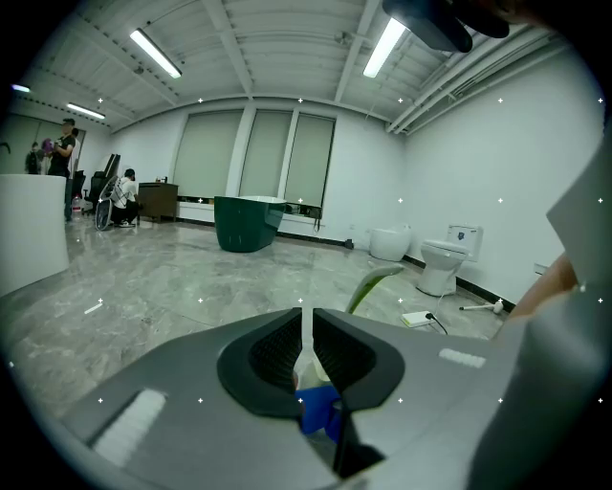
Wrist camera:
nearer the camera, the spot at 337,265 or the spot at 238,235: the spot at 238,235
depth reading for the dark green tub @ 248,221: 1.22 m
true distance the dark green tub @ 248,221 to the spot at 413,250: 2.51 m
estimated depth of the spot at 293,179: 2.59 m
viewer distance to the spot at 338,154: 2.45 m
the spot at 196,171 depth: 2.38 m
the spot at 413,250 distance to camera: 2.15 m
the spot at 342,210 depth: 2.63 m
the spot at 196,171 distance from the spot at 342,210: 3.12 m
